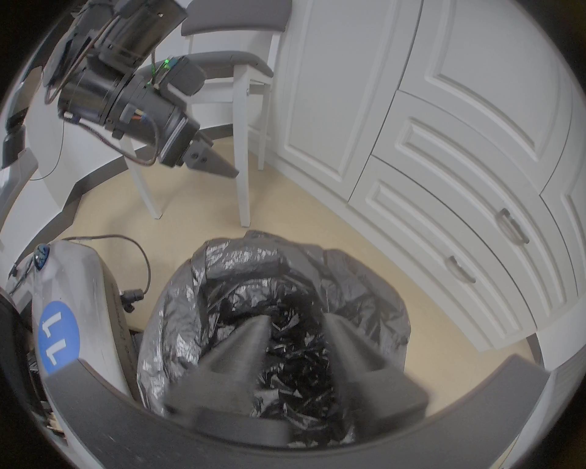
1. Is pixel 362,216 more distant from the camera than 100 cm? Reply YES or NO.
NO
2. Please report the distance between the lens and pixel 270,167. Report lengths in cm.
75.2
3. So is pixel 268,220 further from the camera than 100 cm, would you say? Reply YES or NO.
NO
4. Is pixel 257,90 more than 18 cm from where the picture was taken? Reply YES or NO.
YES
5. What distance is there between pixel 257,90 and pixel 176,216? Report lengths in cm.
53.9
6. Let me know the depth of pixel 176,216. Report lengths in cm.
47.1
7. how far is it pixel 362,216 to pixel 313,203
Report lengths in cm.
20.0
8. What's the range from the camera to pixel 313,203? Report lengths in cm.
61.4
